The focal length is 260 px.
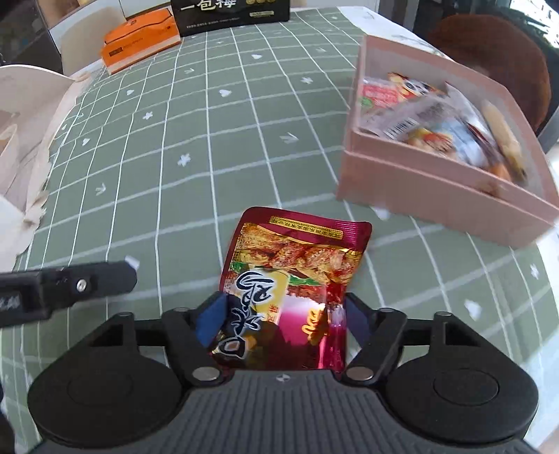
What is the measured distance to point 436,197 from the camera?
159mm

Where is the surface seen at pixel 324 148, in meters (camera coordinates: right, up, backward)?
(0.037, 0.078, -0.223)

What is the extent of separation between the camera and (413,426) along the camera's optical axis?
38 mm

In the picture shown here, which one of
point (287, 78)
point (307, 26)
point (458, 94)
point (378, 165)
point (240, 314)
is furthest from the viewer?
point (307, 26)

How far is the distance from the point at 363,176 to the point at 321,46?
302 mm

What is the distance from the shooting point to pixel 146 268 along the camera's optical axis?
0.18m

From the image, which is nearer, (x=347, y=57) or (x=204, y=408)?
(x=204, y=408)

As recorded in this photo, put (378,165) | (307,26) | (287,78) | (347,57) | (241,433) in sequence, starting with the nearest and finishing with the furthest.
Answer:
(241,433), (378,165), (287,78), (347,57), (307,26)

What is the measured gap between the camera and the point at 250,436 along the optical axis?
0.04m

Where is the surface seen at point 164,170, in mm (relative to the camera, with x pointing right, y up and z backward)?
(-110, 61, -220)

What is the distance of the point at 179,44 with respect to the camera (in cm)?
37.2

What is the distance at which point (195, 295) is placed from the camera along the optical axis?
168 millimetres

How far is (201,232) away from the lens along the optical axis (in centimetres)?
19.0

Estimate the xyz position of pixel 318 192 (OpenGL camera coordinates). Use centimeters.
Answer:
(2.8, 3.4, -20.2)

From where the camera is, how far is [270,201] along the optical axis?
0.20 meters

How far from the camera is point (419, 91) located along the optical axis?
0.737 feet

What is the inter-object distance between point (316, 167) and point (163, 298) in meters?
0.16

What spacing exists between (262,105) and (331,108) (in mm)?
72

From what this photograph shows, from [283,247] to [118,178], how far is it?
0.630 feet

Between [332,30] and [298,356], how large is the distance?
1.652 ft

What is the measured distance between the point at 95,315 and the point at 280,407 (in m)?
0.19

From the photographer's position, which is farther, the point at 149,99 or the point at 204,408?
the point at 149,99
